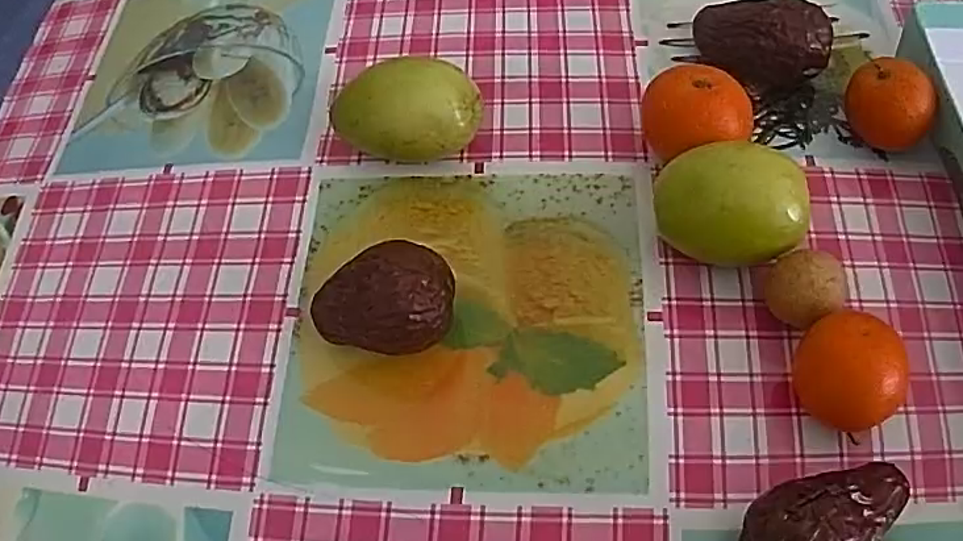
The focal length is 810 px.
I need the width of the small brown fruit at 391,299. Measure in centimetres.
About 4.0 cm, judging by the image.
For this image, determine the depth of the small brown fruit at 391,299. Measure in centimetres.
The camera is 23.2 cm from the small brown fruit at 391,299.
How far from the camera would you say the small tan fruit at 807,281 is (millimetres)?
Its depth is about 211 mm.
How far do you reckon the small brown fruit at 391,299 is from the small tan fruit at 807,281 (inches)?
Estimated: 4.8 in.
